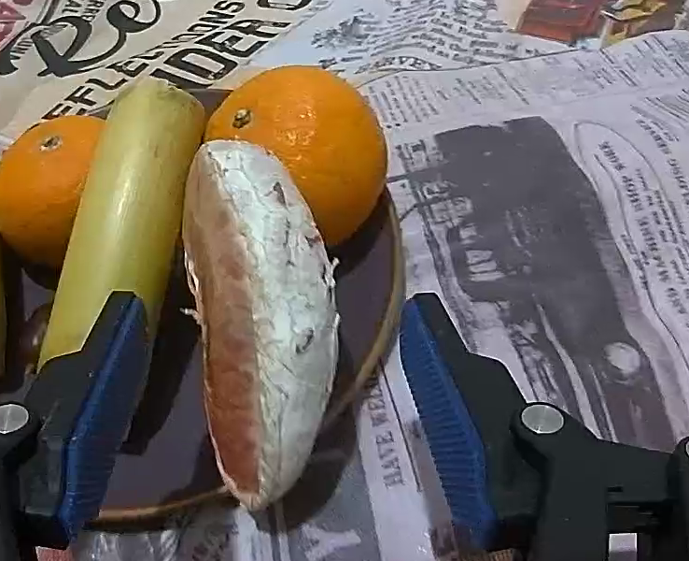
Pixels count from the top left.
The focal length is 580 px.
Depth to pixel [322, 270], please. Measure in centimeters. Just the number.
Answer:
13.3
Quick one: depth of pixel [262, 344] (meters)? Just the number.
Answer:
0.128
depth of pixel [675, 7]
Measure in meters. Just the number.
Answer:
0.330
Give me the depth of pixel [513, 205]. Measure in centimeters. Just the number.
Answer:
21.6
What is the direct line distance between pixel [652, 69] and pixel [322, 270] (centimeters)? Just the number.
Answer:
25.8
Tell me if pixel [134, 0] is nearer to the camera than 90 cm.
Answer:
Yes.
